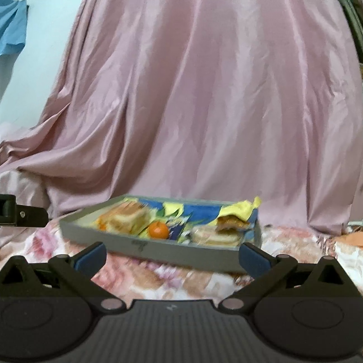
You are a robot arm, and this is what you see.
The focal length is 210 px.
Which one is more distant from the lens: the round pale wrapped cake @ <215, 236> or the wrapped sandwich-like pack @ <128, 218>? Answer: It's the wrapped sandwich-like pack.
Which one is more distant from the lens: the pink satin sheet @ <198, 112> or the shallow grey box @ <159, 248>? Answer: It's the pink satin sheet.
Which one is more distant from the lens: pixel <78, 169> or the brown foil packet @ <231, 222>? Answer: It's pixel <78, 169>.
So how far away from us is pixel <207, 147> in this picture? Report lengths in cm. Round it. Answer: Looks like 58 cm.
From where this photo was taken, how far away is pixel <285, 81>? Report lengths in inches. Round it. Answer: Its depth is about 20 in.
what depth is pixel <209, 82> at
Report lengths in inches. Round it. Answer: Roughly 22 in.
